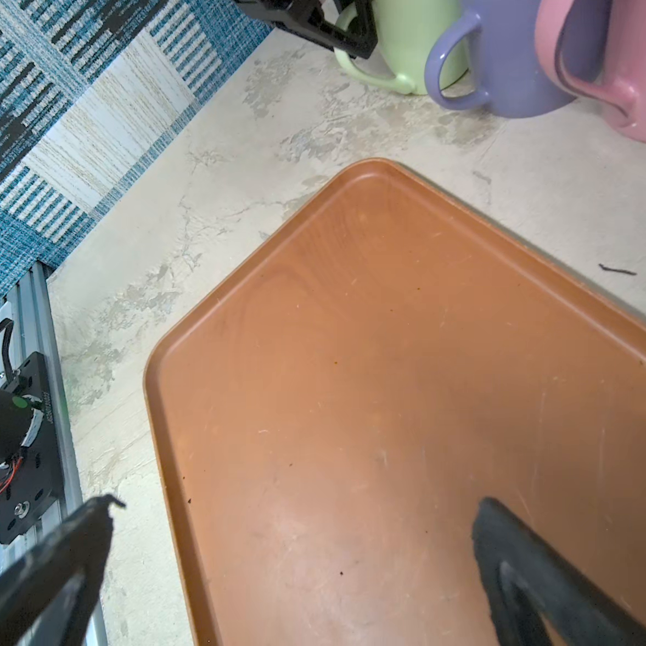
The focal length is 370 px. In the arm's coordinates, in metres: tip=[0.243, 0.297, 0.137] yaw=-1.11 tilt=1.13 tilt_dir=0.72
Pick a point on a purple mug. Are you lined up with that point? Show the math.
Purple mug: pixel (516, 91)
Spot straight below the gripper: (405, 549)
Offset right in the picture: about 0.124 m
Offset up in the picture: about 0.238 m
Picture right, in the arm's axes = (cos(yaw), sin(yaw)) = (cos(-1.11), sin(-1.11)) = (0.445, -0.896)
Picture up, in the arm's axes = (-sin(yaw), cos(yaw)) = (0.896, 0.445)
Move = offset right * picture right + offset up * picture up = 0.124 * (0.445, -0.896) + 0.238 * (0.896, 0.445) = (0.268, -0.005) m
Goal = tip + move = (0.243, 0.297) + (0.268, -0.005) = (0.511, 0.292) m
Length of the move = sqrt(0.268^2 + (-0.005)^2) = 0.268 m
Lined up (within 0.02 m)? 0.268 >= 0.02, so no
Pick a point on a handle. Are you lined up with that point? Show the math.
Handle: pixel (465, 27)
Spot straight below the gripper: (405, 549)
Offset right in the picture: about 0.099 m
Offset up in the picture: about 0.245 m
Picture right, in the arm's axes = (cos(yaw), sin(yaw)) = (cos(-1.11), sin(-1.11)) = (0.445, -0.896)
Picture up, in the arm's axes = (-sin(yaw), cos(yaw)) = (0.896, 0.445)
Move = offset right * picture right + offset up * picture up = 0.099 * (0.445, -0.896) + 0.245 * (0.896, 0.445) = (0.264, 0.020) m
Goal = tip + move = (0.243, 0.297) + (0.264, 0.020) = (0.507, 0.317) m
Length of the move = sqrt(0.264^2 + 0.020^2) = 0.265 m
Lined up (within 0.02 m)? 0.265 >= 0.02, so no
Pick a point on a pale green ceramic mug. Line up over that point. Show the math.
Pale green ceramic mug: pixel (414, 13)
Spot straight below the gripper: (405, 549)
Offset right in the picture: about 0.079 m
Offset up in the picture: about 0.300 m
Picture right, in the arm's axes = (cos(yaw), sin(yaw)) = (cos(-1.11), sin(-1.11)) = (0.445, -0.896)
Picture up, in the arm's axes = (-sin(yaw), cos(yaw)) = (0.896, 0.445)
Move = offset right * picture right + offset up * picture up = 0.079 * (0.445, -0.896) + 0.300 * (0.896, 0.445) = (0.304, 0.063) m
Goal = tip + move = (0.243, 0.297) + (0.304, 0.063) = (0.547, 0.360) m
Length of the move = sqrt(0.304^2 + 0.063^2) = 0.310 m
Lined up before the move (within 0.02 m)? 0.310 >= 0.02, so no
